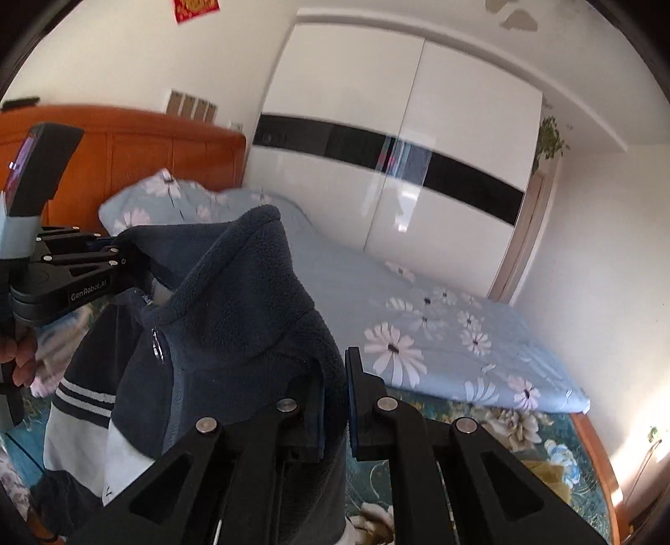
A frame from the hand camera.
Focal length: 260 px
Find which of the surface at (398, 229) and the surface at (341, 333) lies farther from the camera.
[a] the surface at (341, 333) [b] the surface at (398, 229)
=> [b]
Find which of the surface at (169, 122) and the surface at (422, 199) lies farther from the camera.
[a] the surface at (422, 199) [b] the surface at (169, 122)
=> [a]
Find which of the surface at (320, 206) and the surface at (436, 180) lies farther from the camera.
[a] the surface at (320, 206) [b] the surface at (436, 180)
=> [a]
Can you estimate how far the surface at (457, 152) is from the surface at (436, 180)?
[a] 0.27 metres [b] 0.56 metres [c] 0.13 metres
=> [a]
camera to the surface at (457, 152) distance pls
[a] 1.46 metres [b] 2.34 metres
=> [a]
